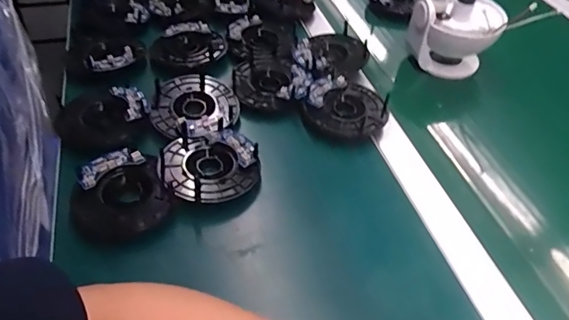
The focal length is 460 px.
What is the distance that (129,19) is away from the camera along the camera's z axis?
67.1cm

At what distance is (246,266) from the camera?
0.421 metres

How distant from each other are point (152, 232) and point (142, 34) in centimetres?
34.0

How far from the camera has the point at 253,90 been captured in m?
0.566

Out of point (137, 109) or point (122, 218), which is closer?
point (122, 218)

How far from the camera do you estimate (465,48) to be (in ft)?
2.040

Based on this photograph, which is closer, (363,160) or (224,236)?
(224,236)

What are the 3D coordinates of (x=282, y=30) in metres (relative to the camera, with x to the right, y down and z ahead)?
(-0.003, -0.186, 0.663)

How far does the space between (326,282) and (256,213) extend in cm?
9.6

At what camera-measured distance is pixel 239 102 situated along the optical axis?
0.560m

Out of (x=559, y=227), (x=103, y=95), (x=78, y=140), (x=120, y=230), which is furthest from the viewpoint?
(x=559, y=227)

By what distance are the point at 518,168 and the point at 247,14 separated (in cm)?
45.5

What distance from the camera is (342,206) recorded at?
47.9cm

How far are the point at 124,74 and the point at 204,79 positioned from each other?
103mm

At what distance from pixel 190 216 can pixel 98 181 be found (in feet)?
0.325

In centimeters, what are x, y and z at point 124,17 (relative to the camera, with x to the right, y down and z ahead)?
(-23.3, -20.8, 67.1)

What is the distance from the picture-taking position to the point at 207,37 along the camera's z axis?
641 millimetres

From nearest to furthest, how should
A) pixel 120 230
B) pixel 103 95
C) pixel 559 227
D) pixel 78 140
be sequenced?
1. pixel 120 230
2. pixel 78 140
3. pixel 103 95
4. pixel 559 227

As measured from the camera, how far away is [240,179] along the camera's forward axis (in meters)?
0.468

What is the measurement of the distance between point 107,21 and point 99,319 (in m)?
0.498

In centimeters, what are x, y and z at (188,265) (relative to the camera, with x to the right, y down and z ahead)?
(-8.8, 9.6, 42.2)

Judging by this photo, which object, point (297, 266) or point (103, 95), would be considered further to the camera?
point (103, 95)

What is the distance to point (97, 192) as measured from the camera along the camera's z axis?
452 millimetres
